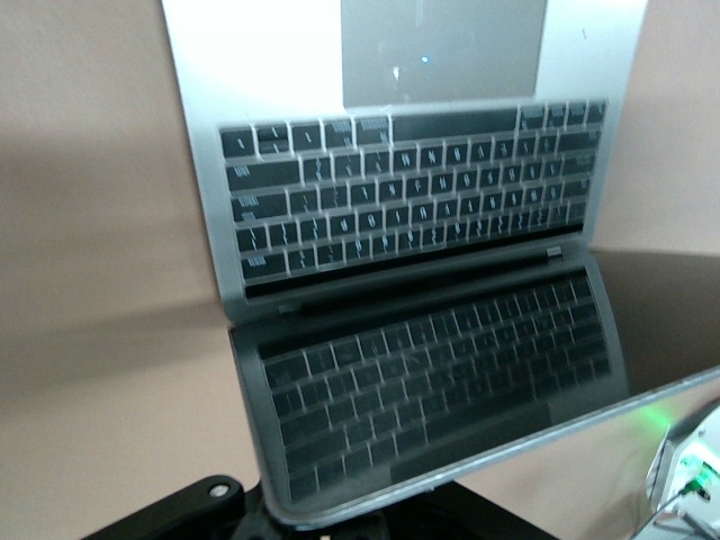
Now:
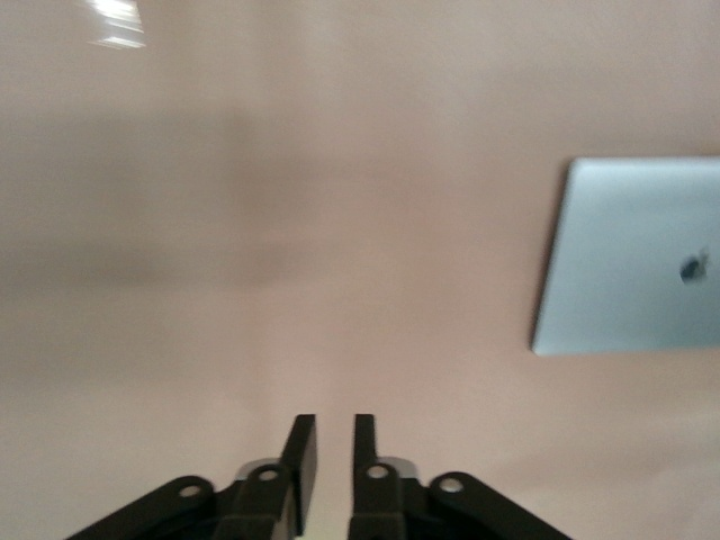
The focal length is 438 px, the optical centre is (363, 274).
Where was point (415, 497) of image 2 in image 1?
on the gripper
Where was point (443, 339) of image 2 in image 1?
[43, 330]
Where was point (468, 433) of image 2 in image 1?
[179, 476]
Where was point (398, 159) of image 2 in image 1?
out of view
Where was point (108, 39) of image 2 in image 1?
out of view
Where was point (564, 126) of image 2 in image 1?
out of view
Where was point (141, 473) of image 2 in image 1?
out of view
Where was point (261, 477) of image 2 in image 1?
on the gripper
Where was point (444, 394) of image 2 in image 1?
[99, 426]
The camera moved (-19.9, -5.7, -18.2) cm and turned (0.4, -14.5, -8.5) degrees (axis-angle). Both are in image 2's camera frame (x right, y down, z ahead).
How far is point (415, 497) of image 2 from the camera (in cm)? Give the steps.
In image 1: it moves with the camera, so can't triangulate
Depth by eye ≈ 11.3 cm
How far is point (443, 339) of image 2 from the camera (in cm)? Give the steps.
In image 1: (43, 330)
Lens distortion: small
With the camera's turn undone = (43, 330) rotated by (-0.4, 14.5, 8.5) degrees = (185, 291)
Parallax in x = 185 - 443 = -258 px
Pixels from centre = 185 - 363 = -178 px
Depth = (focal length * move right - pixels from centre * move ahead) / parallax = (438 * (-19.9) - (-178) * (-18.2)) / (-258) = (-8716.2 - 3239.6) / (-258) = -11955.8 / (-258) = 46.3 cm
